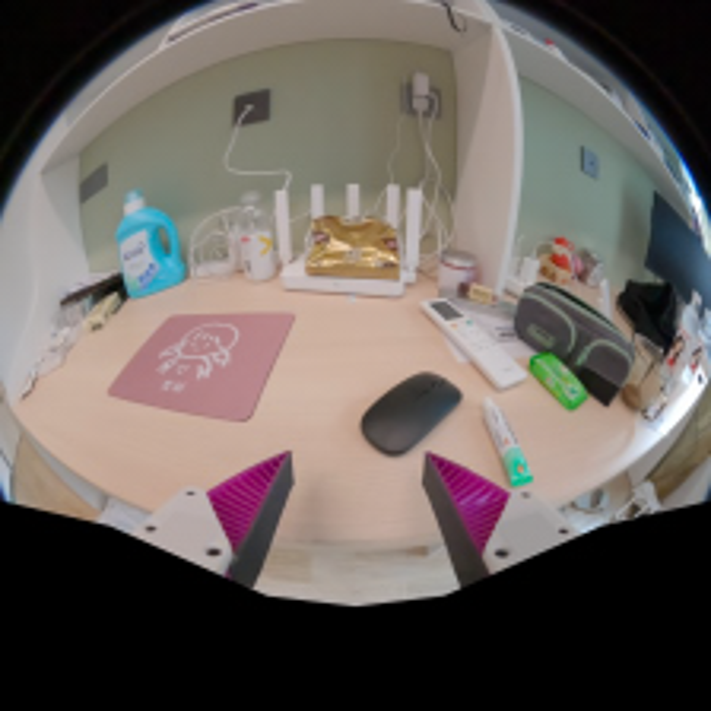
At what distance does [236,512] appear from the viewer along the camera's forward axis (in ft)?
0.298

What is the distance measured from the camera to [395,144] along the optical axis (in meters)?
0.472

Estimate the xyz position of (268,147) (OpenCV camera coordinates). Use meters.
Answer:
(-0.195, -0.459, 0.463)

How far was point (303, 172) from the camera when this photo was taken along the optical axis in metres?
0.509

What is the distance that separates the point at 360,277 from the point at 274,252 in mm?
200

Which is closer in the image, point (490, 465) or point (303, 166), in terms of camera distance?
point (490, 465)

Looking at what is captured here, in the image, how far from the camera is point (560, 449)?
0.218 meters

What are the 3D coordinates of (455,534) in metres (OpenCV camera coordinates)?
(0.039, 0.071, 0.087)

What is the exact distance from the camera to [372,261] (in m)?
0.426

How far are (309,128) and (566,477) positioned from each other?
0.730 m

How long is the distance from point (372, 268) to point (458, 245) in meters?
0.264

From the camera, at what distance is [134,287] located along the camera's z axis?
50.7cm

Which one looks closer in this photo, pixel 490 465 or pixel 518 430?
pixel 490 465

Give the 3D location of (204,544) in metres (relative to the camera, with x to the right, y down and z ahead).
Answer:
(-0.049, 0.061, 0.063)

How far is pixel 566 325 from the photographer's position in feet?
0.901

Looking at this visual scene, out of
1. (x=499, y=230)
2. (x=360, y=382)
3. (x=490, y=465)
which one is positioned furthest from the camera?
(x=499, y=230)

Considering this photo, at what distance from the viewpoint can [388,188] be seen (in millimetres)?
455

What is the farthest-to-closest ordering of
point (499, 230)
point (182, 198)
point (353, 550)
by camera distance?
point (182, 198), point (499, 230), point (353, 550)

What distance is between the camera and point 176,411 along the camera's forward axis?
265 mm

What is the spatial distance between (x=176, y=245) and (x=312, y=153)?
1.261 feet

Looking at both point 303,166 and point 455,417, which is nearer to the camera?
point 455,417

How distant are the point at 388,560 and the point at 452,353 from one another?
2.610 ft

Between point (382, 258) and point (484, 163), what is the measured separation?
28.2 cm
